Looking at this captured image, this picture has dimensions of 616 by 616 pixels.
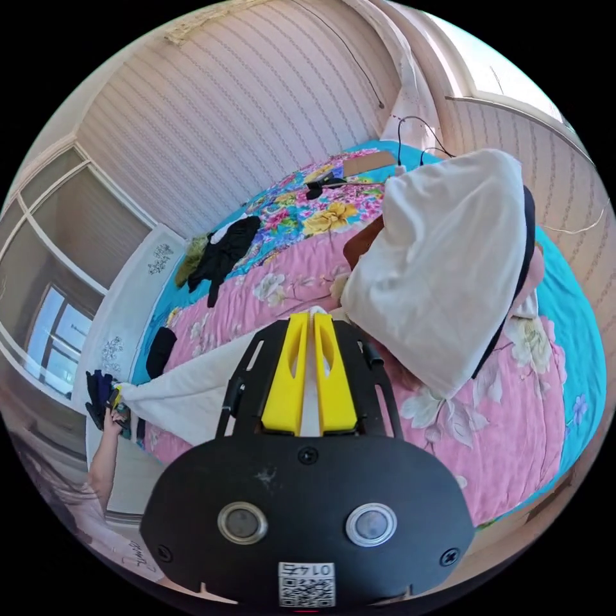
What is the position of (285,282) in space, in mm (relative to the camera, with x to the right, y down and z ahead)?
(-70, -103, 572)

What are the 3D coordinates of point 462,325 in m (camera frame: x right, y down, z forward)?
(0.171, 0.012, 0.154)

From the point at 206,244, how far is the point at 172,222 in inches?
35.97

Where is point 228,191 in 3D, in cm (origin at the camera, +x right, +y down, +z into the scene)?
(-75.5, -117.9, 140.2)

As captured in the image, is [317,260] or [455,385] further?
[317,260]

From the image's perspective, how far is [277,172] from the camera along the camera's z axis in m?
1.31

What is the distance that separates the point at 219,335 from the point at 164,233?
181.6cm

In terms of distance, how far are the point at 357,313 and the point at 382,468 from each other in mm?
275

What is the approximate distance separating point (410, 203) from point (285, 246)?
54.8cm

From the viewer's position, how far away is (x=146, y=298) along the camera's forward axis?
4.139 ft

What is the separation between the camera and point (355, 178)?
0.76 meters

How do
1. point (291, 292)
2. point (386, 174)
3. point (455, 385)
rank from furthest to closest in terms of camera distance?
point (386, 174), point (291, 292), point (455, 385)

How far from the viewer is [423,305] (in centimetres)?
19.9

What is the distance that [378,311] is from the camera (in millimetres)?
251

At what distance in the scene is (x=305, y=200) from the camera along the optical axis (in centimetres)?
85.5

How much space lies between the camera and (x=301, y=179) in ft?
3.58

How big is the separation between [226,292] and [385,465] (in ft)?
2.67

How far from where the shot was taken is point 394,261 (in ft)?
0.81

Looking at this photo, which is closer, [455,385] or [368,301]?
[455,385]

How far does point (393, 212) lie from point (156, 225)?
236.6 centimetres

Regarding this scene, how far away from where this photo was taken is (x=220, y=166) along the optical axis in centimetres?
118.1

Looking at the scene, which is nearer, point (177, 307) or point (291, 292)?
point (291, 292)

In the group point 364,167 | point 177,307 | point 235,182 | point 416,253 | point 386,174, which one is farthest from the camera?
point 235,182
